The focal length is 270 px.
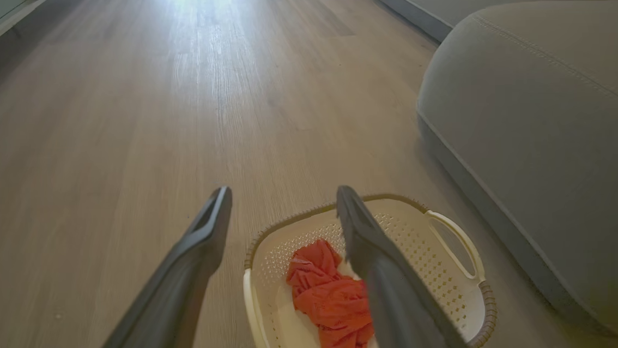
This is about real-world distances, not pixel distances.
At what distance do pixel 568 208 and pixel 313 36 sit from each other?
111.4cm

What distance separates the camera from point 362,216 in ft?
0.298

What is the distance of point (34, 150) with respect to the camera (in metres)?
0.692

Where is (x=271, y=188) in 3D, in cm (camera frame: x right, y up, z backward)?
(-8.9, -3.4, -63.1)

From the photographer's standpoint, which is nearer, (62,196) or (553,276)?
(553,276)

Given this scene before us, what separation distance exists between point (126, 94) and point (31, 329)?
2.356ft

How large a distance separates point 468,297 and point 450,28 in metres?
1.023

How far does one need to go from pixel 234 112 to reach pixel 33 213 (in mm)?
559

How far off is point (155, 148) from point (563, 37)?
87.3cm

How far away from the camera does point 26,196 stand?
1.960 feet

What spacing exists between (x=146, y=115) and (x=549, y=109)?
945mm

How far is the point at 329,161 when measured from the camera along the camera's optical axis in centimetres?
69.7

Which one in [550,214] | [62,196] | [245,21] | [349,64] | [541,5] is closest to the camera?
[550,214]

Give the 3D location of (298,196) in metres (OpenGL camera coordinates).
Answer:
(-0.024, -0.052, -0.621)

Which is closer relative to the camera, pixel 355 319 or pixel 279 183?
pixel 355 319

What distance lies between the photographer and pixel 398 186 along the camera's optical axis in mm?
657

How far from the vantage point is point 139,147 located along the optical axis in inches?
27.93

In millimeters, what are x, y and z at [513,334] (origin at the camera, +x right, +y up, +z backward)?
(344, -270, -464)

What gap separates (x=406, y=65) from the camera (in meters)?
1.052

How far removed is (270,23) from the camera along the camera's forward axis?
1.291 meters

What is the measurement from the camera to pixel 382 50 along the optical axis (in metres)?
1.126

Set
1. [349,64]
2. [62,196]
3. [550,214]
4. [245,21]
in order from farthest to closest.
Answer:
[245,21], [349,64], [62,196], [550,214]

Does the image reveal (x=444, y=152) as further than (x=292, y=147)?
No
